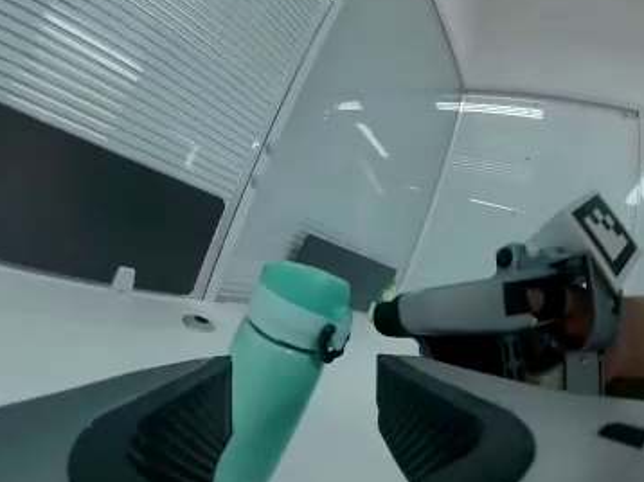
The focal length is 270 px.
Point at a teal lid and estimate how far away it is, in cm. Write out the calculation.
Location: (299, 285)
Opposite edges: (263, 268), (348, 304)
Size in pixels = sqrt((348 - 263)**2 + (304 - 268)**2) = 92 px
Physical size ~ 5.5 cm
Depth = focal length * physical size / size in pixels = 270 * 5.5 / 92 = 16.1 cm
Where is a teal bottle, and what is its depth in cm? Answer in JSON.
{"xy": [295, 326], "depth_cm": 14.1}
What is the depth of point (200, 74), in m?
0.512
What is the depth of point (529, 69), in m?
1.270
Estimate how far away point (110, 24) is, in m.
0.358
